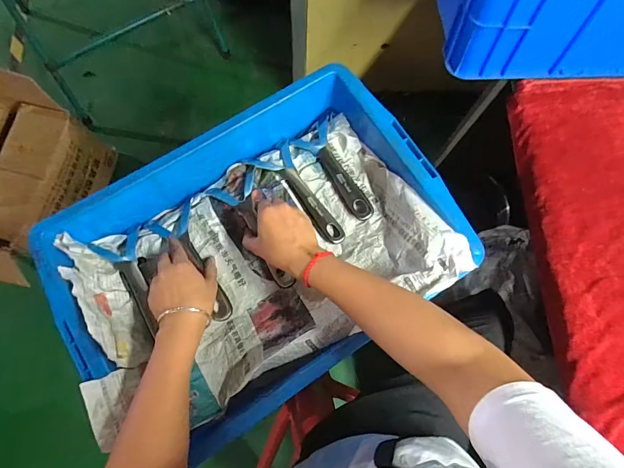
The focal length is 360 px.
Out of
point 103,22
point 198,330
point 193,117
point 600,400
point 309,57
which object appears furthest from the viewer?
point 103,22

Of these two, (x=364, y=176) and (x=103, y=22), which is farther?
(x=103, y=22)

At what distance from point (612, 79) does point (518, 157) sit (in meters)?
0.202

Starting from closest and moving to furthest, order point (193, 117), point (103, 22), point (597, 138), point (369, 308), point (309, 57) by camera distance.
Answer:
1. point (369, 308)
2. point (597, 138)
3. point (309, 57)
4. point (193, 117)
5. point (103, 22)

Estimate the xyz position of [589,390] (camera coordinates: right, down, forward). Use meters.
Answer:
(0.381, 0.215, 0.500)

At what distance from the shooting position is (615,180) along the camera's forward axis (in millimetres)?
563

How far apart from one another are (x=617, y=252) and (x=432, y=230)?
0.301 m

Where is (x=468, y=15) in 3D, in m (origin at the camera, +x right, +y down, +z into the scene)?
(0.237, -0.332, 0.554)

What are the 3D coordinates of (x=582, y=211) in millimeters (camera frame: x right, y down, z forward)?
(411, -34, 553)

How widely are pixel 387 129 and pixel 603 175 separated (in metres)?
0.354

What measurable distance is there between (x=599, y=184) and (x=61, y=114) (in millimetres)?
1214

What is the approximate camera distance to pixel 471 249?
47.0 centimetres

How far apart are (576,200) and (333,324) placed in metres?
0.422

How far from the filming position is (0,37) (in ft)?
4.281

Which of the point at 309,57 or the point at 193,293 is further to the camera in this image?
the point at 309,57

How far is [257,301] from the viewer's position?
52.9 centimetres

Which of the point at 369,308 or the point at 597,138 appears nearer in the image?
the point at 369,308

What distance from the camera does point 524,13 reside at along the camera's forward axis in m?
0.528

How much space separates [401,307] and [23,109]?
43.19 inches

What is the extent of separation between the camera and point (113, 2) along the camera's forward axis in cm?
151.4

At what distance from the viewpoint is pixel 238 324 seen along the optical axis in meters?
0.513

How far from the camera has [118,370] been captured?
0.431 m

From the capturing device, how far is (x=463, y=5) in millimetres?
560
